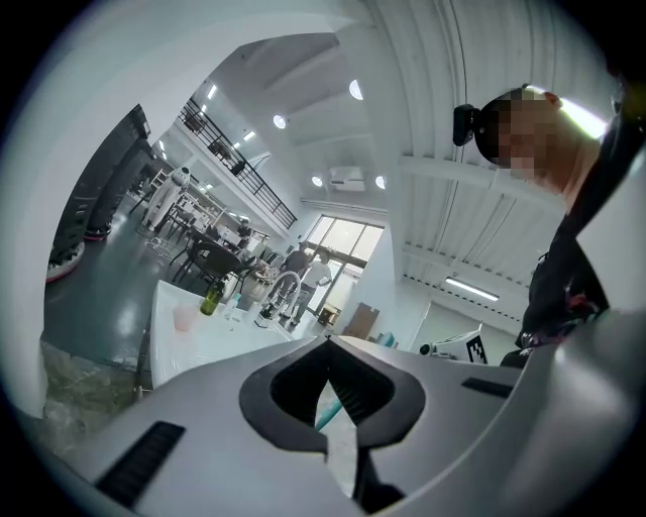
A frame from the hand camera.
Q1. Give the depth of pixel column 250, row 183 relative to the camera.
A1. 4.80m

Q2. Report the depth value at pixel column 439, row 305.
A2. 3.67m

Q3. how far away is pixel column 416, row 270 from the camera in this shot
A3. 3.52m

Q4. Estimate the distance between the camera and pixel column 258, row 170.
A4. 4.78m

Q5. is pixel column 313, row 312 nearer to camera compared to pixel column 310, row 223
Return a boolean.
A5. true

Q6. how far pixel column 416, row 270 from pixel column 250, row 183
A6. 5.92m

Q7. Depth to pixel column 403, row 145, please.
A7. 1.35m

Q8. Pixel column 313, row 312 to pixel column 310, row 223, how far?
A8. 3.55m

